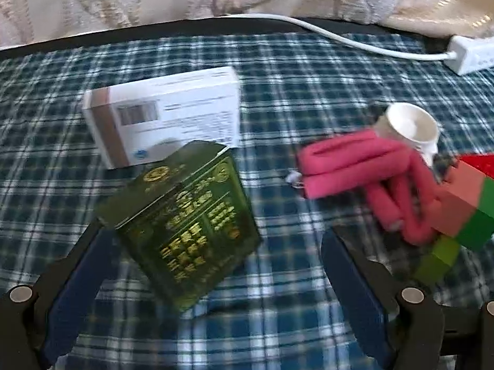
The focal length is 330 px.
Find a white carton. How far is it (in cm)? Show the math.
Pixel: (164, 114)
Opposite edges: (91, 131), (240, 104)
Size in pixels = √((240 - 91)² + (131 - 104)²) = 151 px
Real size ≈ 10.1 cm
Depth = focal length · real size / size in pixels = 330 · 10.1 / 151 = 22.1 cm
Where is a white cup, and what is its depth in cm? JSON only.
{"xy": [410, 126], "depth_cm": 23.5}
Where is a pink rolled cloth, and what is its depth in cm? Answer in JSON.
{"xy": [351, 169], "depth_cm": 19.8}
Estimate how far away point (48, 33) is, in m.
0.394
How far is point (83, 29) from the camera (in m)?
0.399
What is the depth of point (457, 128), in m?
0.254
